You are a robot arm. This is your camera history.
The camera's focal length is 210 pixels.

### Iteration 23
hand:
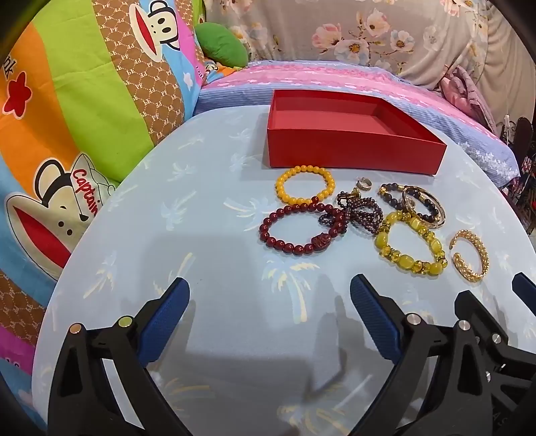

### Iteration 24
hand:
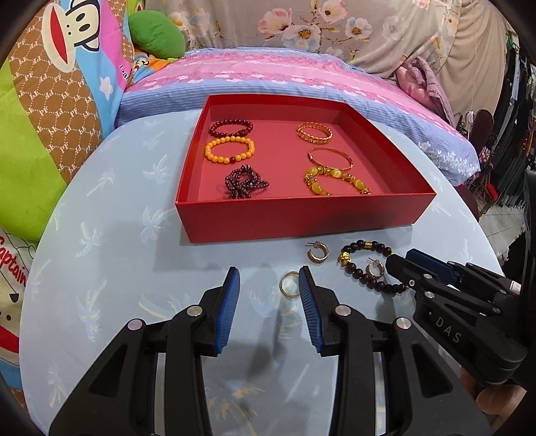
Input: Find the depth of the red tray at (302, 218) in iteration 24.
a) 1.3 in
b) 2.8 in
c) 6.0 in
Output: c
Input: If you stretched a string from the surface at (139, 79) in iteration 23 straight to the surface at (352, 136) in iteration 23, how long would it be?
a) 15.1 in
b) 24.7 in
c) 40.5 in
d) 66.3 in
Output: a
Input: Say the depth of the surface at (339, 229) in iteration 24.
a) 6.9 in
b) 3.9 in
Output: a
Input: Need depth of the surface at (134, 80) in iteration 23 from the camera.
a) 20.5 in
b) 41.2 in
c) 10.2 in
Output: c
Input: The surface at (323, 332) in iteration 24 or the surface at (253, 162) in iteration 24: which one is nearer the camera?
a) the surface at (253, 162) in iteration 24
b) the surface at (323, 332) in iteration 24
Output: b
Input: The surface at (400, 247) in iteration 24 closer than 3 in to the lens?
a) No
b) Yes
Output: a
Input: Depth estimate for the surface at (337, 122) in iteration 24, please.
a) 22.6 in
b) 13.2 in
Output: b
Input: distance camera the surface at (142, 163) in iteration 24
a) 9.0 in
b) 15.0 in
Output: a
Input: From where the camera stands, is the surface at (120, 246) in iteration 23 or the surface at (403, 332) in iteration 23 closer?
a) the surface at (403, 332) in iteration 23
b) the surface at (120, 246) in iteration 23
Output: a
